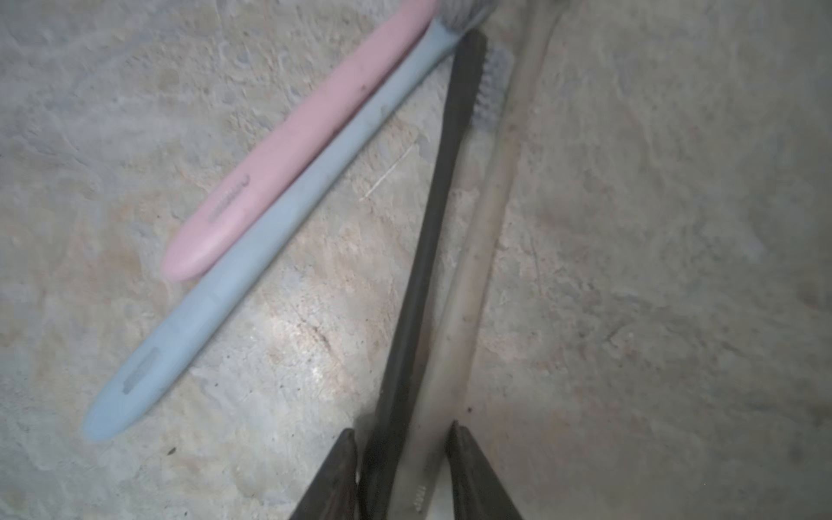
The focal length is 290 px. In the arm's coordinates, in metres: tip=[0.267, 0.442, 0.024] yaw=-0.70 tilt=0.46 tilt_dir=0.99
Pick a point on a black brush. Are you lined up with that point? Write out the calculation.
Black brush: at (428, 251)
Where the gripper would land: (404, 442)
Offset right in the image ≈ 0.007 m
Offset up in the image ≈ 0.057 m
Image right, in the arm's axes = (cos(yaw), sin(yaw)) = (cos(-0.70), sin(-0.70)) = (0.765, -0.644)
Image up, in the arm's axes = (-sin(yaw), cos(yaw)) = (0.644, 0.765)
Move = offset right * image right + offset up * image up = 0.007 * (0.765, -0.644) + 0.057 * (0.644, 0.765) = (0.042, 0.039) m
Goal = tip + move = (0.267, 0.442) + (0.042, 0.039) = (0.309, 0.481) m
Distance to move = sqrt(0.042^2 + 0.039^2) = 0.057 m
Lined up (within 0.02 m)? 0.057 >= 0.02, so no
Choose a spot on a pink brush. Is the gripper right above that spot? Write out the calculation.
Pink brush: at (288, 153)
Where the gripper would land: (404, 442)
Offset right in the image ≈ -0.037 m
Offset up in the image ≈ 0.086 m
Image right, in the arm's axes = (cos(yaw), sin(yaw)) = (cos(-0.70), sin(-0.70)) = (0.765, -0.644)
Image up, in the arm's axes = (-sin(yaw), cos(yaw)) = (0.644, 0.765)
Move = offset right * image right + offset up * image up = -0.037 * (0.765, -0.644) + 0.086 * (0.644, 0.765) = (0.027, 0.090) m
Goal = tip + move = (0.267, 0.442) + (0.027, 0.090) = (0.294, 0.532) m
Distance to move = sqrt(0.027^2 + 0.090^2) = 0.094 m
Lined up (within 0.02 m)? 0.094 >= 0.02, so no
